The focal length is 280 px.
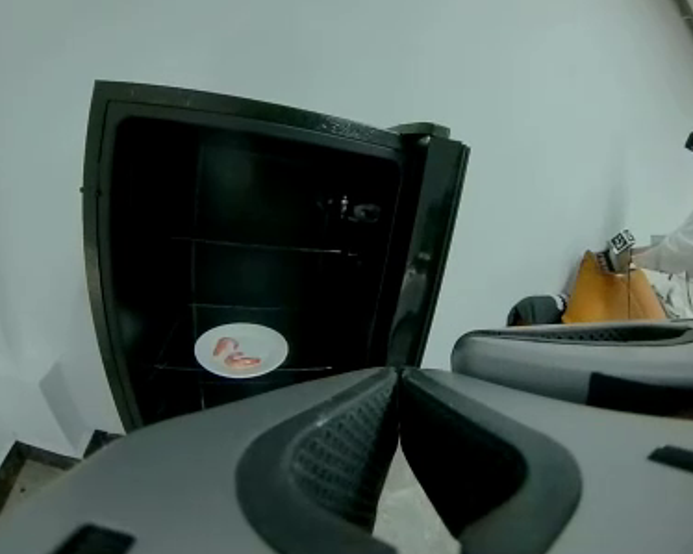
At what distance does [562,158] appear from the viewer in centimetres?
81.5

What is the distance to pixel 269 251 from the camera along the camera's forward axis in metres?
0.627

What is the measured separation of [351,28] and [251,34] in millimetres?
242

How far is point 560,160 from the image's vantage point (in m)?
0.814

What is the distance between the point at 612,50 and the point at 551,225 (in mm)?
964

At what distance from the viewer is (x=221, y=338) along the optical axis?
1.669ft

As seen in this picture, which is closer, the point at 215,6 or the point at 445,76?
the point at 215,6

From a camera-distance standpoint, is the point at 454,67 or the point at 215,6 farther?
the point at 454,67

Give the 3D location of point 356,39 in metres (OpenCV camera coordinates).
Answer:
(0.003, -0.580, 0.546)

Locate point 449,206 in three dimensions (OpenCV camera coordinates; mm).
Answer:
(116, -79, 294)

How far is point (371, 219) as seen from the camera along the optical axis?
0.375m

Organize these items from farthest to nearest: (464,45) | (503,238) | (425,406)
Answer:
1. (503,238)
2. (464,45)
3. (425,406)

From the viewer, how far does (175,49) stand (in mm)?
464

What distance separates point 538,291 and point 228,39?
1352mm

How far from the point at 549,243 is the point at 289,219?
0.998m

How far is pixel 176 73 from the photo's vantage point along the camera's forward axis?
488mm

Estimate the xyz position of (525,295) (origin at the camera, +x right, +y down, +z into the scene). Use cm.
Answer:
(71.8, 9.5, 99.7)

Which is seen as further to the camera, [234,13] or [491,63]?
[491,63]

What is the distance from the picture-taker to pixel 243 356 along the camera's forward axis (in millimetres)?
482

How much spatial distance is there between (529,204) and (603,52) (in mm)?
883

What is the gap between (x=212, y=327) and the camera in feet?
2.141

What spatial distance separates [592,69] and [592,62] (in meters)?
0.035

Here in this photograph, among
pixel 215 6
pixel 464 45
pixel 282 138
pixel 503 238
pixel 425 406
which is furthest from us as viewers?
pixel 503 238
